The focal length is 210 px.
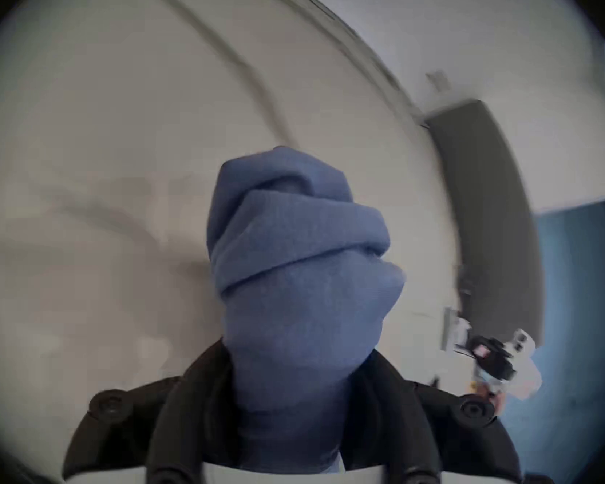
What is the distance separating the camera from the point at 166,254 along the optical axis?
0.139m

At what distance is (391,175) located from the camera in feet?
1.412

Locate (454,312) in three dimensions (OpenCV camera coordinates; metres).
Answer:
(0.689, 0.314, 0.738)

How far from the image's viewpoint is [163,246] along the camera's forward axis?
0.138 meters

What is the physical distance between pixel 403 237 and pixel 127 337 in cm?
47.4

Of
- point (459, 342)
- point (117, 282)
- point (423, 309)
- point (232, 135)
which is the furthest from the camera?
point (459, 342)

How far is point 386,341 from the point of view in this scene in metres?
0.317

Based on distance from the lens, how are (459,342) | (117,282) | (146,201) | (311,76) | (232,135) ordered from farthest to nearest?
1. (459,342)
2. (311,76)
3. (232,135)
4. (146,201)
5. (117,282)

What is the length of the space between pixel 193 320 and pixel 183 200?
0.099 metres

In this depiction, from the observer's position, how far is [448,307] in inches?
25.42

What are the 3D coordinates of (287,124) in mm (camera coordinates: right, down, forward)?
(-19, -154, 244)

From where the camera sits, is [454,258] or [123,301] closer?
[123,301]

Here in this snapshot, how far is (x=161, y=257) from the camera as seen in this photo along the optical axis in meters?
0.136

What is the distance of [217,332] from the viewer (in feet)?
0.507

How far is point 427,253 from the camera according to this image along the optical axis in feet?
1.708

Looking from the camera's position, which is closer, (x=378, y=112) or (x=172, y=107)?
(x=172, y=107)

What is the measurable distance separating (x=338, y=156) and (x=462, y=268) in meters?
0.895

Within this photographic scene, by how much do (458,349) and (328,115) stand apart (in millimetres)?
1179

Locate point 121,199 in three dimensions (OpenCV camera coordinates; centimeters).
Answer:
(-14.0, -3.3, 11.7)

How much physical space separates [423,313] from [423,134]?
3.096 ft

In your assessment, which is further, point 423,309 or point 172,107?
point 423,309

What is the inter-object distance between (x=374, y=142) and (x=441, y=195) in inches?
25.04

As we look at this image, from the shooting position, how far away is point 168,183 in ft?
0.475
